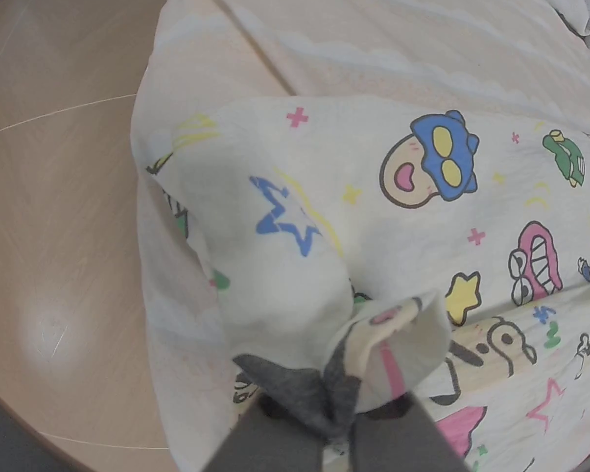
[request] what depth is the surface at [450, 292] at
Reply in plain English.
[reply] Roughly 3.6 in.
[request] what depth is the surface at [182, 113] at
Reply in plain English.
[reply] Roughly 4.0 in.
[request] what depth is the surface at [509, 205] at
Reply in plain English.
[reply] Roughly 3.7 in.
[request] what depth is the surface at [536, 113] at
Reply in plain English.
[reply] Roughly 5.0 in.
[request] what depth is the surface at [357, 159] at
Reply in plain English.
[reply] Roughly 3.6 in.
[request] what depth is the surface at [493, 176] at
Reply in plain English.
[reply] Roughly 3.8 in.
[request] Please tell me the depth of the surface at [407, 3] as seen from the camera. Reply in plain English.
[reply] Approximately 4.8 in.
